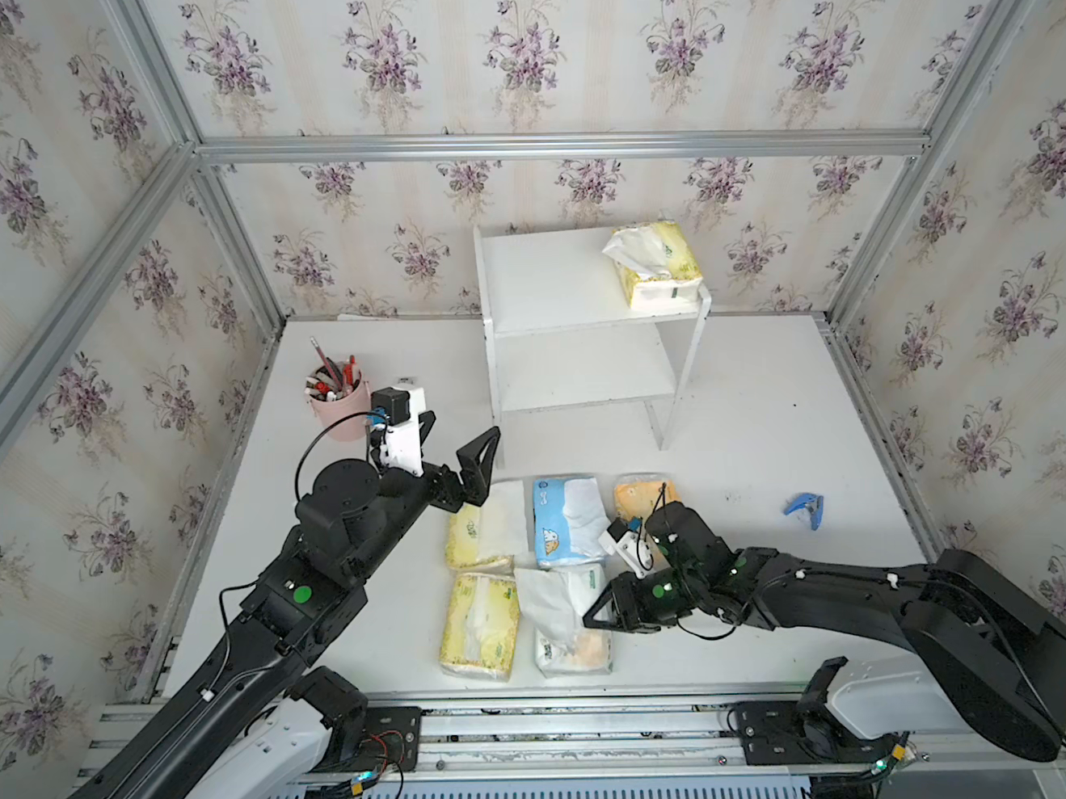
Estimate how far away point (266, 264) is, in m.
1.15
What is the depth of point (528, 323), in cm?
75.7
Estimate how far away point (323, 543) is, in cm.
49.8
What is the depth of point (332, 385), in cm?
99.4
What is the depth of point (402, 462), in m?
0.61
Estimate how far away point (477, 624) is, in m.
0.79
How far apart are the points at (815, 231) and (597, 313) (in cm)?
59.2
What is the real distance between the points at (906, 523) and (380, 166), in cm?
105.0
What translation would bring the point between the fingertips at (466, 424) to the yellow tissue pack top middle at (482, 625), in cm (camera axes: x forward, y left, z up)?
9.6, -0.9, -27.8
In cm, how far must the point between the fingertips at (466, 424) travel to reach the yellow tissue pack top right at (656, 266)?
32.0
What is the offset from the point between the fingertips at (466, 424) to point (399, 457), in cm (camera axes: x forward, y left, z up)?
-9.2, 5.7, -2.6
